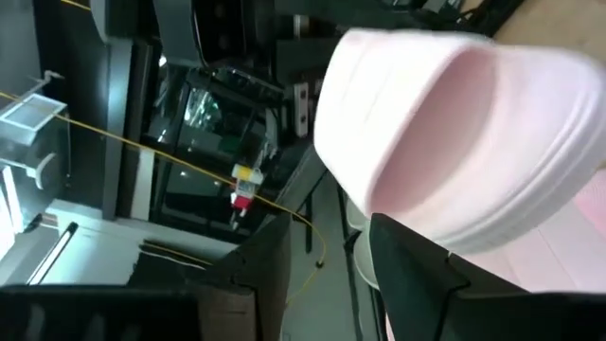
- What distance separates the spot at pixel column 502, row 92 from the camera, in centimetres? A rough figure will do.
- Maybe 13 centimetres.
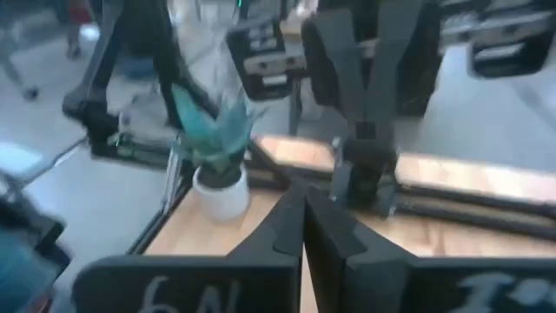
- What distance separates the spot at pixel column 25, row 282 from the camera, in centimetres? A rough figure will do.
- Maybe 67 centimetres.
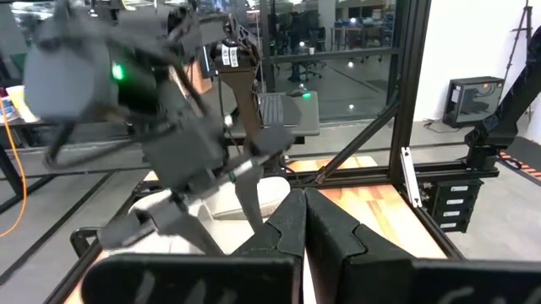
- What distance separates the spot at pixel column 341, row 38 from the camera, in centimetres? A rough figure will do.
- Maybe 309 centimetres.
